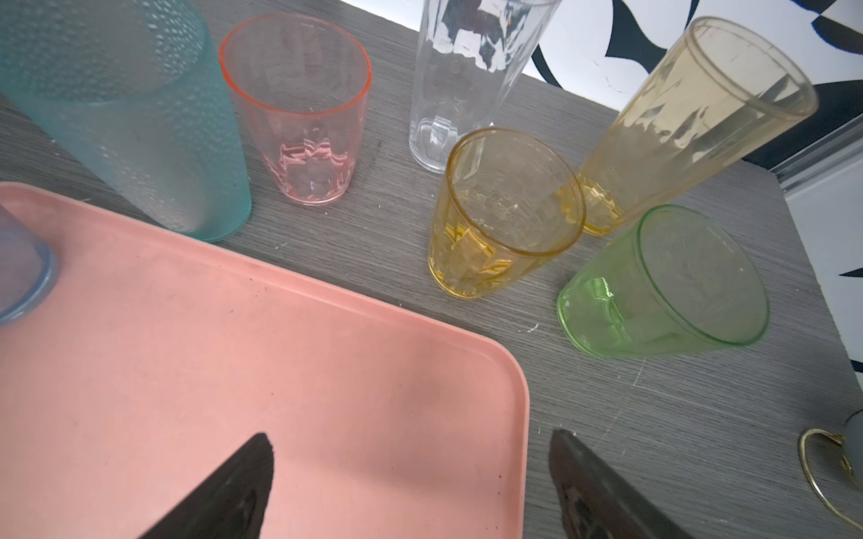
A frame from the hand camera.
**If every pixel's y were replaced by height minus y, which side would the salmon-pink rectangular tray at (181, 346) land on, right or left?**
Left.

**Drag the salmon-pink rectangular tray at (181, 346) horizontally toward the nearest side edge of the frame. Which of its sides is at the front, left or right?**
Left.

